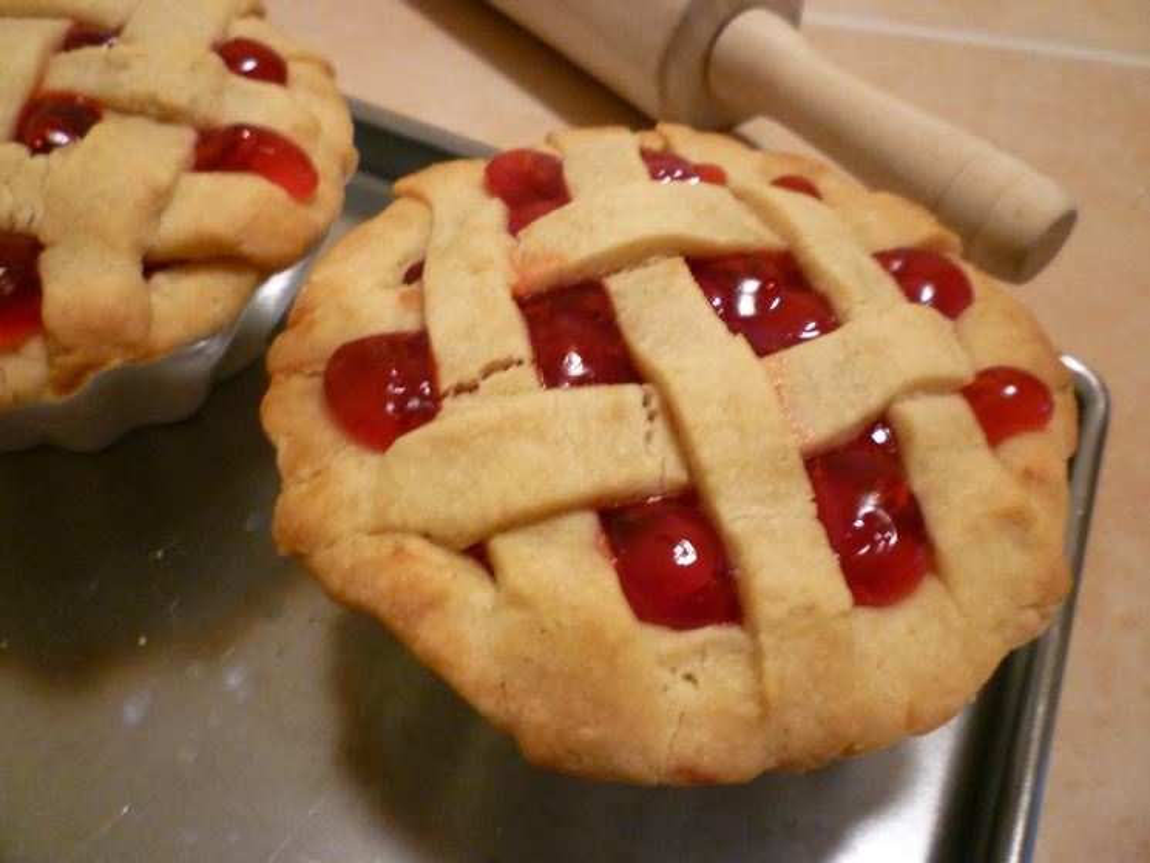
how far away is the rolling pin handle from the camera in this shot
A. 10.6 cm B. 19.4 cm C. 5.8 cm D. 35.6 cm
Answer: D
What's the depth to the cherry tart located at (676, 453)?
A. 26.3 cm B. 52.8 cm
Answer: A
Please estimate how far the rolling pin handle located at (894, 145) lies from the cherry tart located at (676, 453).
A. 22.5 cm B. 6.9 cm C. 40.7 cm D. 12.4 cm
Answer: D
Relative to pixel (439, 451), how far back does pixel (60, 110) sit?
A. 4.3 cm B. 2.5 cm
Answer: A
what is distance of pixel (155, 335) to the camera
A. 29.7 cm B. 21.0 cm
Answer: A
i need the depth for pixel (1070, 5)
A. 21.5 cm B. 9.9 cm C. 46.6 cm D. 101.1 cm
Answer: C
